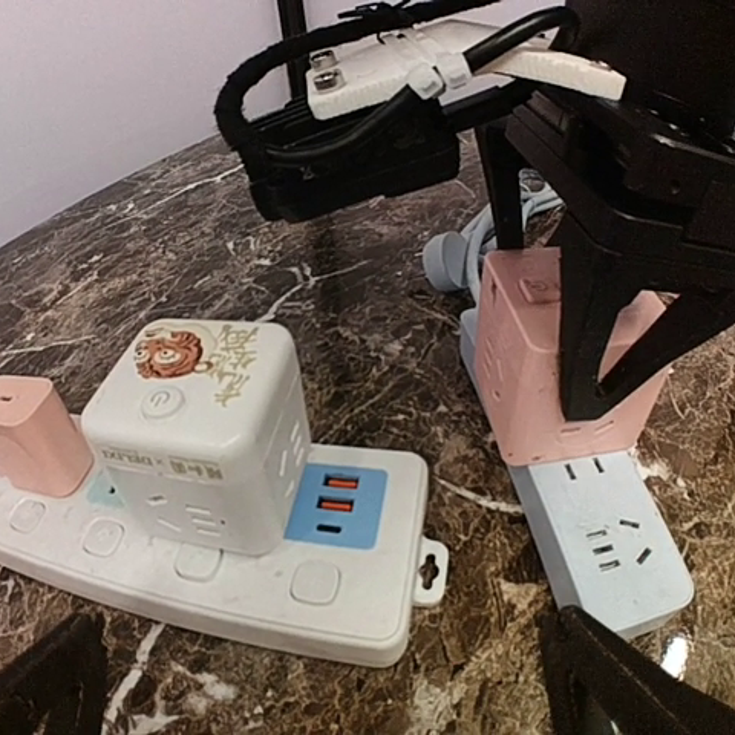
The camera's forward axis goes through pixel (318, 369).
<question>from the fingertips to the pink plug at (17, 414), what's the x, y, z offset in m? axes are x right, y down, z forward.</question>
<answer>[-0.115, -0.037, 0.082]</answer>
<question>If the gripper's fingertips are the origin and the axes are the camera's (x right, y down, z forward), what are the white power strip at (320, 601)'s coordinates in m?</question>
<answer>[-0.002, 0.019, 0.063]</answer>
